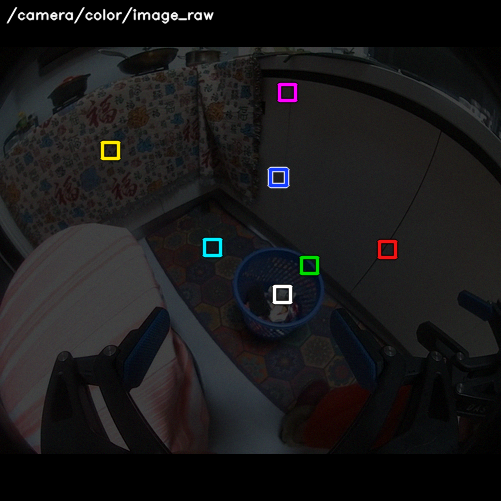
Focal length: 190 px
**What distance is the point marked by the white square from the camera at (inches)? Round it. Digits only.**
25

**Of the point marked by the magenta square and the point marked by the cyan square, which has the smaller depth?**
point marked by the magenta square

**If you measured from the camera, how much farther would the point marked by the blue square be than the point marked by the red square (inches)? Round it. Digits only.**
8

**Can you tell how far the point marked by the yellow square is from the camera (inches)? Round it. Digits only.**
20

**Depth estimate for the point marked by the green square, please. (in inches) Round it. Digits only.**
22

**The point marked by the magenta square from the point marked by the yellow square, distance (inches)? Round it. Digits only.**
26

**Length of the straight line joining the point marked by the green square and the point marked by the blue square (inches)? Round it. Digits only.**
13

